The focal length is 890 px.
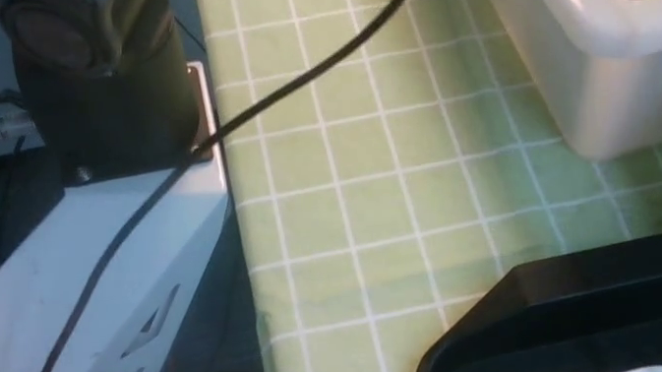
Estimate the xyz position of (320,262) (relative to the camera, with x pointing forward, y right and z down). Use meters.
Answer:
(0.501, -0.006, 0.043)

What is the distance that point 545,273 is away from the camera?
0.454 meters

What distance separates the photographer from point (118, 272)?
55.6 cm

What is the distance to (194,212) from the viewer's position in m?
0.561

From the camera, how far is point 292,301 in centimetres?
48.9

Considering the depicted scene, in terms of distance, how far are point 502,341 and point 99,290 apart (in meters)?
0.251

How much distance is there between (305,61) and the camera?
0.588m

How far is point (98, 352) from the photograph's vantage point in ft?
1.785

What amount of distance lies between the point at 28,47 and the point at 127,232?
138 millimetres

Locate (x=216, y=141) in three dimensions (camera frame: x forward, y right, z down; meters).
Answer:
(0.560, -0.070, -0.027)

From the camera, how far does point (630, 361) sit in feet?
1.468

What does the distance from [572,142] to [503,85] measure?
0.213 feet

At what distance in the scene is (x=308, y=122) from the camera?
56.0 centimetres

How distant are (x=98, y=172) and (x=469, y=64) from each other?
24.0cm

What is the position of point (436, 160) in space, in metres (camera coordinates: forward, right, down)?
(0.530, 0.063, -0.015)

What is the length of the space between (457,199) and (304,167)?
0.312 feet

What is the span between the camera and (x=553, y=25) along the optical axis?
1.548 ft

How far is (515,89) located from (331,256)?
0.161m
